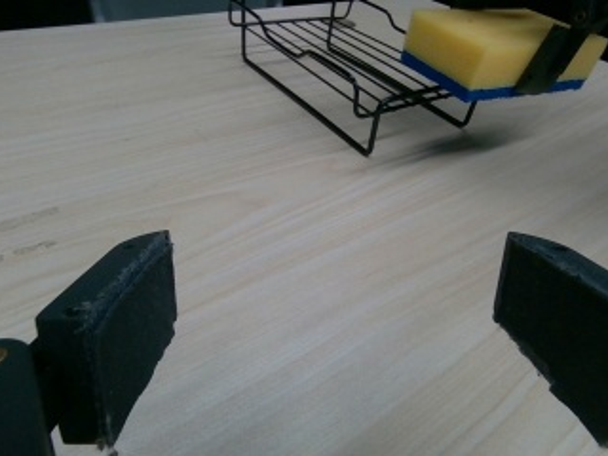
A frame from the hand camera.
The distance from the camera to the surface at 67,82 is 34.2 cm.
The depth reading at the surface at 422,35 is 26.1 cm.
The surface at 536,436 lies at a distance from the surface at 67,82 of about 39.8 cm.
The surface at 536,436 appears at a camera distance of 16.2 cm.
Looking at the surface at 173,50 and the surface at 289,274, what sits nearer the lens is the surface at 289,274.
